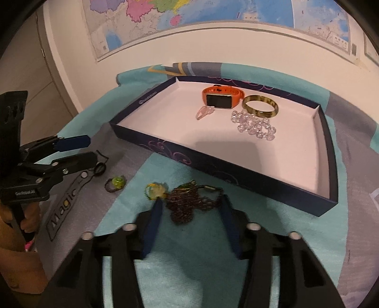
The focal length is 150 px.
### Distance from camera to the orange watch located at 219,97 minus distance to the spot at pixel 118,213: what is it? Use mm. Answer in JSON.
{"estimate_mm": 69}

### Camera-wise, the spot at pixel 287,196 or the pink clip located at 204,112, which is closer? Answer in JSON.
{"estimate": "spot at pixel 287,196"}

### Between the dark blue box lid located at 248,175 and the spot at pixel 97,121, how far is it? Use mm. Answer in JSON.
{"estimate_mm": 337}

